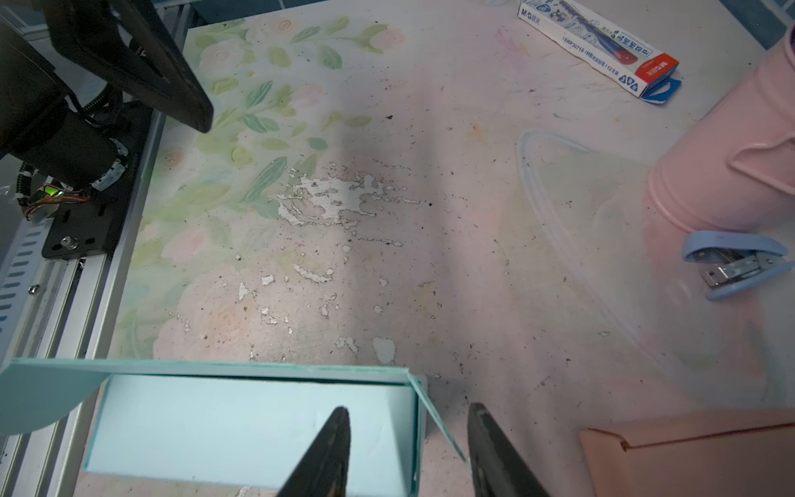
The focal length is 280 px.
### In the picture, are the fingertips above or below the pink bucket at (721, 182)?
below

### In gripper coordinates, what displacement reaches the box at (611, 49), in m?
right 0.233 m / up 0.144 m / forward 0.312 m

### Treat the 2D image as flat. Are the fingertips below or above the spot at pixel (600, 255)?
below

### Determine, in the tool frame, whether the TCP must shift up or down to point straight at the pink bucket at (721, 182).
up

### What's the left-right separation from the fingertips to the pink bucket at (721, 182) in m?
right 0.232 m

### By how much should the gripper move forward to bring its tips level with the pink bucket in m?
0.142 m

